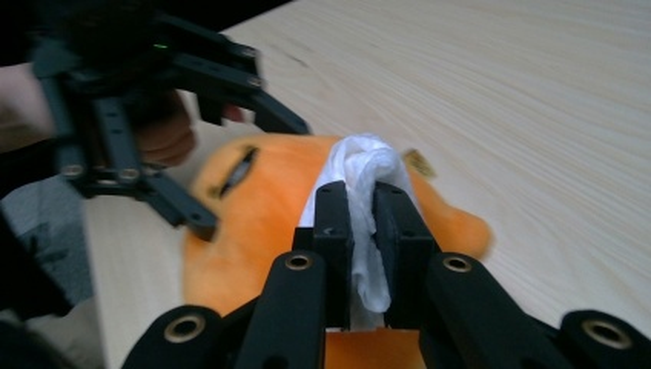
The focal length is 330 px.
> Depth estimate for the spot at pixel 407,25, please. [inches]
16.4 in
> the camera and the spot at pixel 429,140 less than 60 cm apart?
yes
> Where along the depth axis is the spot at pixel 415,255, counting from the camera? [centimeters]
7.2 cm
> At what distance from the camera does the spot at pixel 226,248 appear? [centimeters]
10.9 cm
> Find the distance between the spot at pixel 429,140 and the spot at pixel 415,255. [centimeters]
21.7 cm
